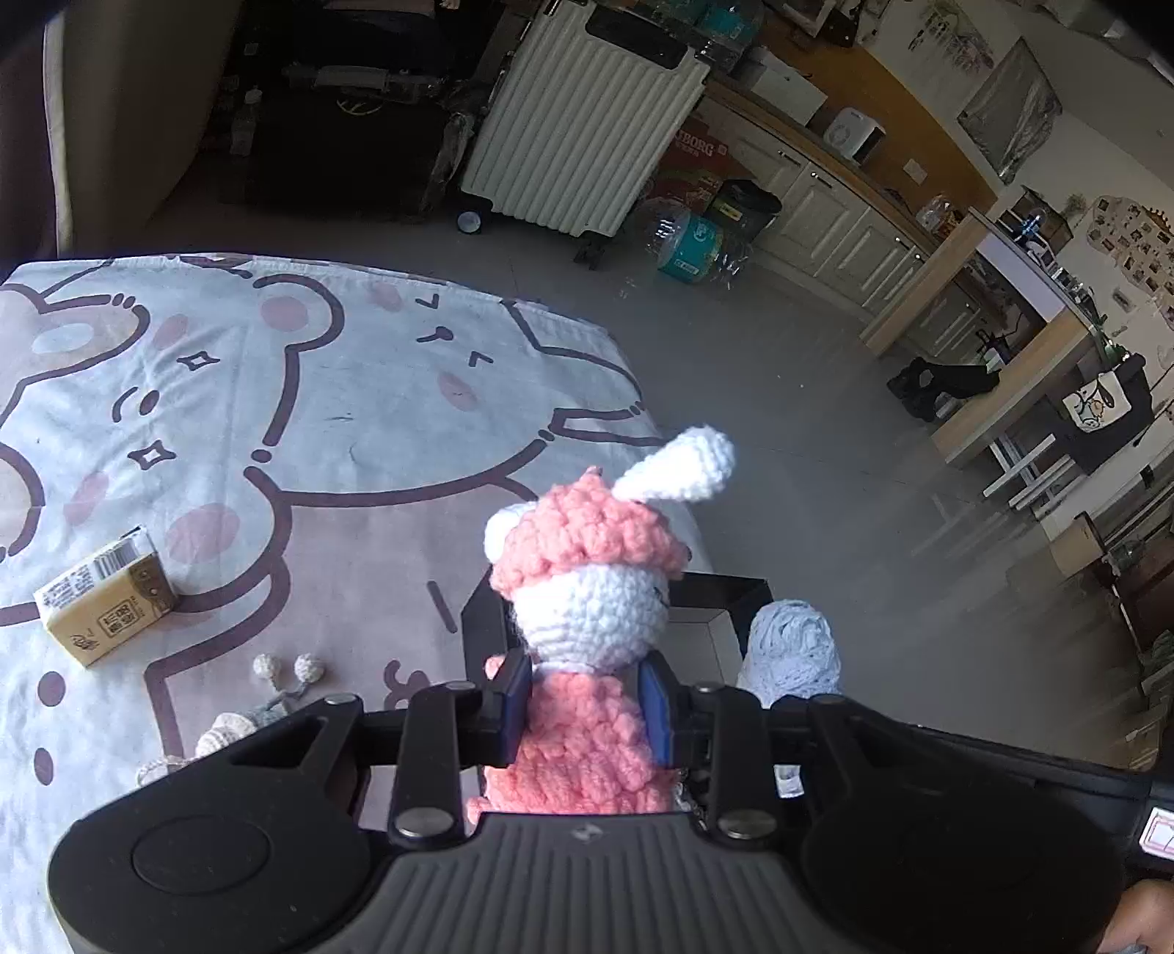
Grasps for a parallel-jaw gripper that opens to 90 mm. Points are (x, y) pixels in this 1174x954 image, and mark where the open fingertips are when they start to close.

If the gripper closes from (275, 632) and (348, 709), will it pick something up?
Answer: Yes

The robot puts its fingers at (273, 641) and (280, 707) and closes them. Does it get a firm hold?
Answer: No

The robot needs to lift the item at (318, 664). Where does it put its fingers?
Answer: [[302, 643], [319, 702]]

